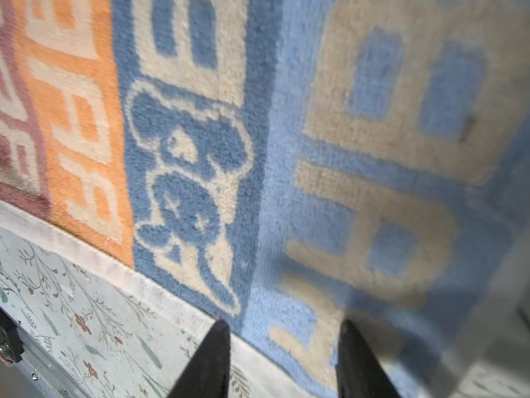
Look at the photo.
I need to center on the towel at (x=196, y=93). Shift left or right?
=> Left
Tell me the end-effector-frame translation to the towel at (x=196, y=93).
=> Left 0.024 metres, up 0.067 metres, forward 0.025 metres
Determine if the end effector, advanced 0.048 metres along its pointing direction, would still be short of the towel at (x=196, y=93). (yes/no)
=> No
